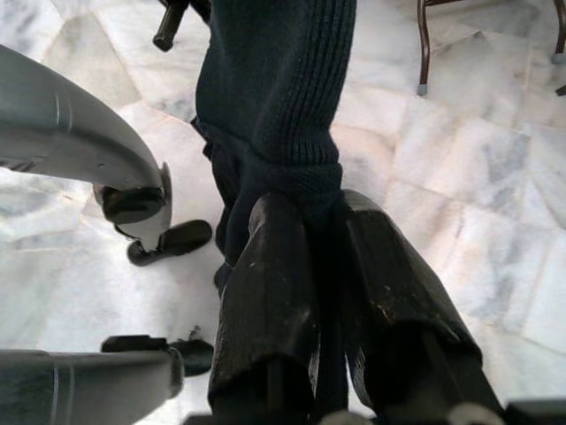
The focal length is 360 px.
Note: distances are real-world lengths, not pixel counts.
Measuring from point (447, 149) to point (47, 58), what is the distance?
107.8cm

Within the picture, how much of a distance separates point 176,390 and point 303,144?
1.493 ft

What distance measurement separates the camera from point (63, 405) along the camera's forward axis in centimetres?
25.6

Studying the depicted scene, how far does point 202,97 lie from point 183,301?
2.269ft

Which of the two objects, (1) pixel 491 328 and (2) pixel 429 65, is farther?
(2) pixel 429 65

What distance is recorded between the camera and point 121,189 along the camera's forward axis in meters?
0.424

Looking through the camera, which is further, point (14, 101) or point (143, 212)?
point (143, 212)

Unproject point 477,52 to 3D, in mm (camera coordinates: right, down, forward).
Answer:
(554, -449, 1008)

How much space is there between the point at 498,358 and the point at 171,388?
71.5 centimetres

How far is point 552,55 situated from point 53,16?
1.402 m

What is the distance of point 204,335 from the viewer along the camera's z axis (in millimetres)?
745

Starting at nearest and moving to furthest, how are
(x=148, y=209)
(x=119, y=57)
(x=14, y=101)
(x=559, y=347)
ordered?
(x=14, y=101), (x=148, y=209), (x=559, y=347), (x=119, y=57)

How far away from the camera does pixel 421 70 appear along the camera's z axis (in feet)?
3.068

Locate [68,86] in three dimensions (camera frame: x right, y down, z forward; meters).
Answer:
(-0.192, -0.110, 0.315)

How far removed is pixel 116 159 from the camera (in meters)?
0.371

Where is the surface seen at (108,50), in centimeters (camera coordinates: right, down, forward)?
(-46.6, -42.4, 93.7)

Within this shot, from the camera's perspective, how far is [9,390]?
223mm

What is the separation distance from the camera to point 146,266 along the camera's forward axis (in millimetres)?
783

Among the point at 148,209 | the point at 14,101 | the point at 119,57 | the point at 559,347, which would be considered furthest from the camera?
the point at 119,57

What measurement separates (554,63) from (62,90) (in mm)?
1236

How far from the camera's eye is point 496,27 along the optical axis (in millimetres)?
1037

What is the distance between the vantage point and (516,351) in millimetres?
785

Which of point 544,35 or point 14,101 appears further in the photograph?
point 544,35
